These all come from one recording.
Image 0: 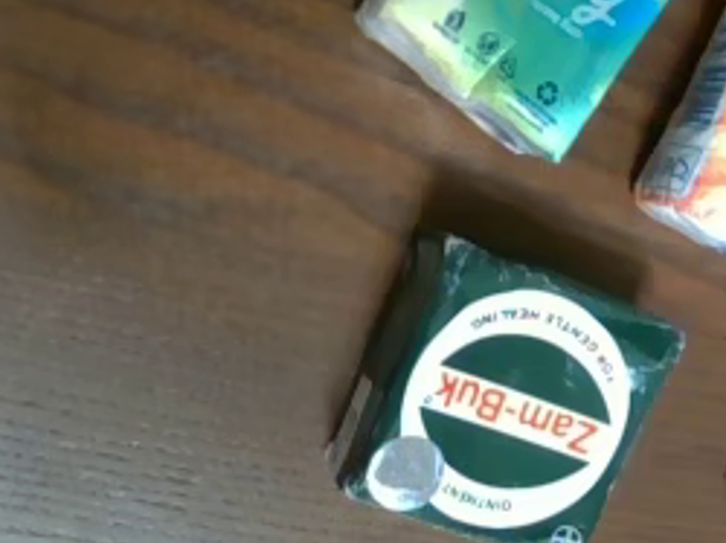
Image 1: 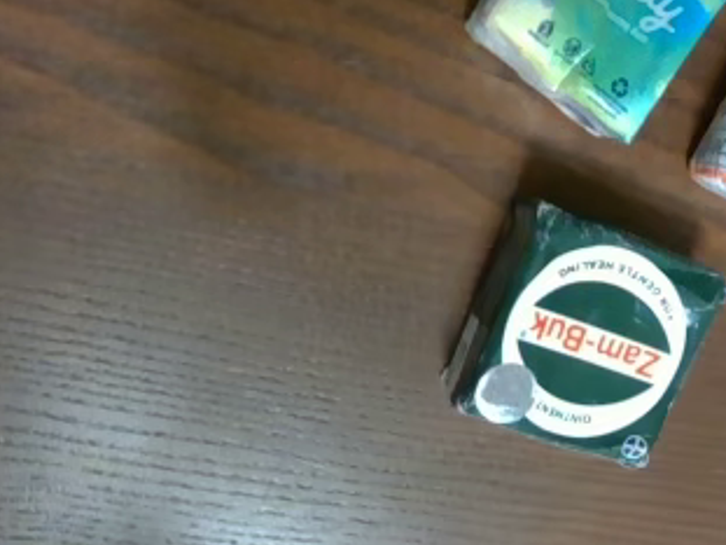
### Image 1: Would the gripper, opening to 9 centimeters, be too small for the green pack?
no

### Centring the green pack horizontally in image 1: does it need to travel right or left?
left

